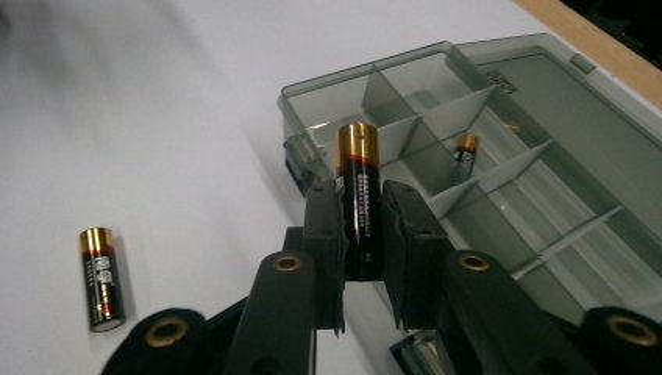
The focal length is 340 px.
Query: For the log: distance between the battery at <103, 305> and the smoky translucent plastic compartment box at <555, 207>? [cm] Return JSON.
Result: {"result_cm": 25.6}
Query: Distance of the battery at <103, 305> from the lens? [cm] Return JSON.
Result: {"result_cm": 15.3}
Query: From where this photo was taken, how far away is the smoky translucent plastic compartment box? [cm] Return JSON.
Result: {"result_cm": 21.4}
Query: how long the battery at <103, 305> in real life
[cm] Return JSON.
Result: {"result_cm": 5.0}
